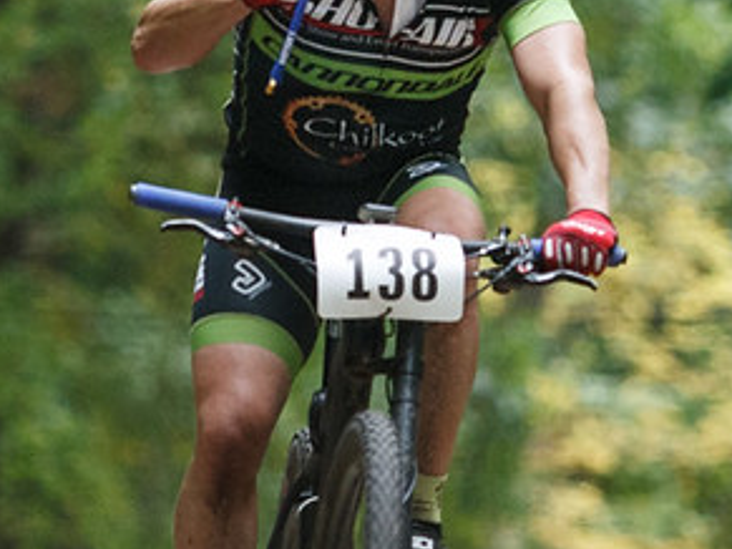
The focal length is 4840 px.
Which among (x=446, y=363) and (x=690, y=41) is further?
(x=690, y=41)

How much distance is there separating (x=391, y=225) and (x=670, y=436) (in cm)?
3564

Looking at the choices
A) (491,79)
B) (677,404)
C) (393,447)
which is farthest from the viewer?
(677,404)

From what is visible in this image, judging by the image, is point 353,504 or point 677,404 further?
point 677,404

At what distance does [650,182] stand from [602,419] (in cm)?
270

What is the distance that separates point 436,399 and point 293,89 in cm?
80

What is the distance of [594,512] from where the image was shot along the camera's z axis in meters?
46.1

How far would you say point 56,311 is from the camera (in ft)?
136

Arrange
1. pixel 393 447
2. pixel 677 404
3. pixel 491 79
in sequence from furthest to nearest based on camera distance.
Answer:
1. pixel 677 404
2. pixel 491 79
3. pixel 393 447

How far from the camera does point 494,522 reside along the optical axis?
4301 cm

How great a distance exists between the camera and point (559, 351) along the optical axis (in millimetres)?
47831

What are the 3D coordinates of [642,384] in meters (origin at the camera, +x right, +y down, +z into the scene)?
(2.66, 1.05, 46.70)

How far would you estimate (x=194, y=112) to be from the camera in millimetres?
36900

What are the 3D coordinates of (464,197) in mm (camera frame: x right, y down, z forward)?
(221, -173, 10904)

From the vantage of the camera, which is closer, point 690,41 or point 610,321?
point 690,41

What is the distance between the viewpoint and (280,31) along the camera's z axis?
1078 cm

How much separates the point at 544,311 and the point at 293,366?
122 ft

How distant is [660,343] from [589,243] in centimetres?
3783

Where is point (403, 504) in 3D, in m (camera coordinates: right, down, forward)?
(0.07, 0.45, 9.52)

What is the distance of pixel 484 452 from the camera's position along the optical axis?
38.7 meters

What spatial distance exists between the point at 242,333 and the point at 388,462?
51.2 inches

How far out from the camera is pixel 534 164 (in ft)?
126

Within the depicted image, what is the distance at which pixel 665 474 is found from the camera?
159ft
